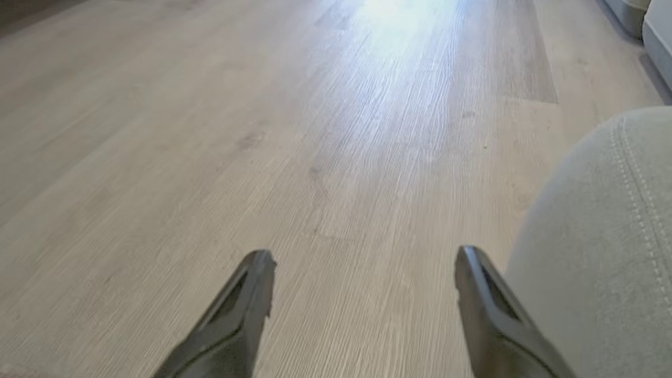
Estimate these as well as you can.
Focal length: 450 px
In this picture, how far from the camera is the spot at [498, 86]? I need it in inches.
44.5 in.
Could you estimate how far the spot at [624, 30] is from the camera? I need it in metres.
1.484 m.
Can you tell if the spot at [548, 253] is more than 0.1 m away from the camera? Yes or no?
Yes.
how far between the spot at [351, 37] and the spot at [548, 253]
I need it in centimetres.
113.8 cm.
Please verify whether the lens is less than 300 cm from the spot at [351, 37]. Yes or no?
Yes.
